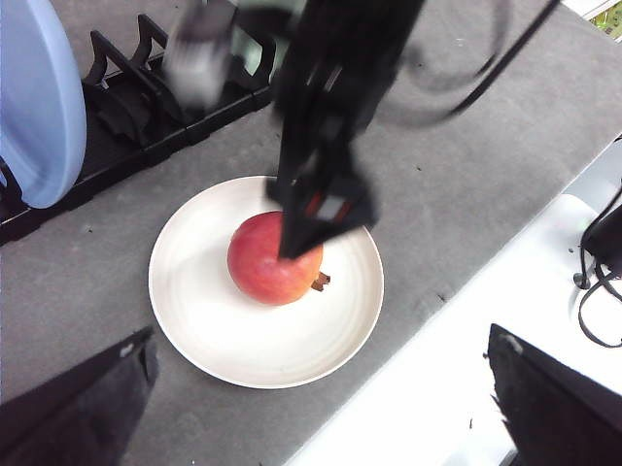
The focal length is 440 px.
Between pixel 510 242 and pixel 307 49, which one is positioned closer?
pixel 307 49

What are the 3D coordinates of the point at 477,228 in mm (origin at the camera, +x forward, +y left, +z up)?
(485, -169, 4)

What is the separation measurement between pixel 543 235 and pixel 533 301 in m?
0.09

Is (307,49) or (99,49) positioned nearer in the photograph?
(307,49)

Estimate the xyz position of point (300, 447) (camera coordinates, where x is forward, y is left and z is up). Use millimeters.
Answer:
(339, 17, -165)

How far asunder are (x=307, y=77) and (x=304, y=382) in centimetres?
22.7

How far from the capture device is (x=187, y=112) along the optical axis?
0.45 m

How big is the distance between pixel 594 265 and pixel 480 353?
18.8 centimetres

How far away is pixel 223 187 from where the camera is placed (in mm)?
417

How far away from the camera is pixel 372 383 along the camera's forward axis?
0.38m

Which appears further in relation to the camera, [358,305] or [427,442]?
[358,305]

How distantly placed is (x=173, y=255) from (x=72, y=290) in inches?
3.27

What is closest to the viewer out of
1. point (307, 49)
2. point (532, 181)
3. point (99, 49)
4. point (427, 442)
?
point (307, 49)

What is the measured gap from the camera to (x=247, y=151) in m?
0.48

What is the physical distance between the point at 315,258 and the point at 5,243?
0.26 meters

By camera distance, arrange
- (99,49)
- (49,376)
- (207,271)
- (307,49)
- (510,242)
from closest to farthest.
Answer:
(307,49) → (49,376) → (207,271) → (99,49) → (510,242)

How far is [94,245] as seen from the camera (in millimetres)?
389

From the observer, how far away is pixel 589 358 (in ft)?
1.40

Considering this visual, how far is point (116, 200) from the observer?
1.362ft

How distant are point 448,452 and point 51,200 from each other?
1.222 feet

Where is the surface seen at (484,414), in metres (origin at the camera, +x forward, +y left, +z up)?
(0.380, -0.138, -0.156)

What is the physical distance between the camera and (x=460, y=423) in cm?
37.2

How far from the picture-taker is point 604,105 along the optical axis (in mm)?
653
